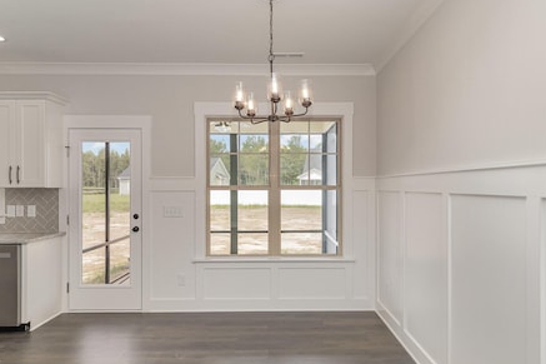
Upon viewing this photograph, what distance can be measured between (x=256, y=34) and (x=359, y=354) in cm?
288

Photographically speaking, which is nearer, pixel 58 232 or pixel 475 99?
pixel 475 99

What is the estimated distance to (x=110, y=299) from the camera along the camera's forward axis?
429 cm

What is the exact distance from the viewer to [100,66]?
4306mm

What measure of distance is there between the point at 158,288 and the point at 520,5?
13.2 feet

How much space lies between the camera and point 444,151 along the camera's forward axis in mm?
2572

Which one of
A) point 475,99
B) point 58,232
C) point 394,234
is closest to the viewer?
point 475,99

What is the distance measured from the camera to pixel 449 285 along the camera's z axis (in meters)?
2.45

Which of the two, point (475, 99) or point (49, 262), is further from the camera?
point (49, 262)

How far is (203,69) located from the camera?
4.32 metres

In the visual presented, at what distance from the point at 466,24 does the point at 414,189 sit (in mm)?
1274

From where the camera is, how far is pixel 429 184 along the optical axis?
2.78 metres

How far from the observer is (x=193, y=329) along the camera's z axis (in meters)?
3.73

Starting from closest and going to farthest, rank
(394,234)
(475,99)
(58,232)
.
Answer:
(475,99)
(394,234)
(58,232)

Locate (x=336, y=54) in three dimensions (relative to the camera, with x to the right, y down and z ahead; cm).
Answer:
(65, -130, 397)

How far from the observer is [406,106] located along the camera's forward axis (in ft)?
11.0

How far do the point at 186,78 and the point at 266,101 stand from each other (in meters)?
0.93

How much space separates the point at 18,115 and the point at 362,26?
11.5ft

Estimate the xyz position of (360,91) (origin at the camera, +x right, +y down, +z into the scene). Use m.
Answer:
(1.00, -1.02, 4.40)

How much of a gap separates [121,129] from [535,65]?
3891 mm

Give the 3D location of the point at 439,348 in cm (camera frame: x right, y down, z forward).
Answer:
(115, 115, 261)

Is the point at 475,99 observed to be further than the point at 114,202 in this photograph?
No

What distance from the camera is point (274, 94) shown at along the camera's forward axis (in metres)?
2.44
